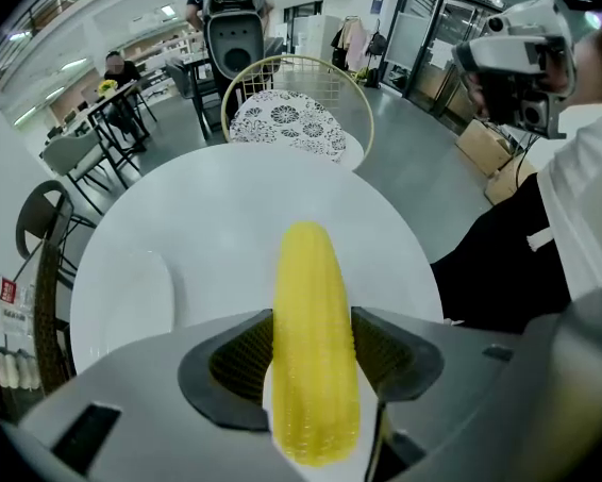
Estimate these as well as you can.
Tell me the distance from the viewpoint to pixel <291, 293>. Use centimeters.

11.7 cm.

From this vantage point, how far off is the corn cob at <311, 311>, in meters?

0.109 m.

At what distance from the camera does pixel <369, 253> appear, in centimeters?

16.3 cm.

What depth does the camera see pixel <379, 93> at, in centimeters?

243.2 cm.

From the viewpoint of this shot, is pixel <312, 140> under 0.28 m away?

No.

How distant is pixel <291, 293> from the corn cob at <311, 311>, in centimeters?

1.9 cm.

